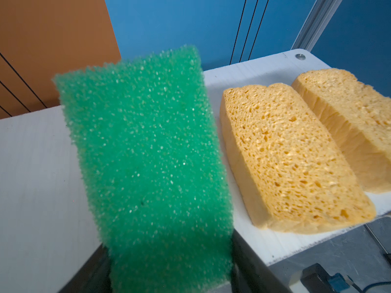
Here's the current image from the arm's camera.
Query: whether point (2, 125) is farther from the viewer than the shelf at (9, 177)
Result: yes
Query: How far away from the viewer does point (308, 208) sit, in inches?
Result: The camera is 4.1 inches from point (308, 208).
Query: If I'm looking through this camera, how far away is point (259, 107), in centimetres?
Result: 14.4 centimetres.
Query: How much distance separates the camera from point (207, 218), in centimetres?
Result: Point (207, 218) sits about 8.3 centimetres away.
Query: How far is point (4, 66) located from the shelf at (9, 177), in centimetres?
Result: About 28.5 centimetres, straight-line.
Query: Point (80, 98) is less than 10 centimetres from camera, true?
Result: yes
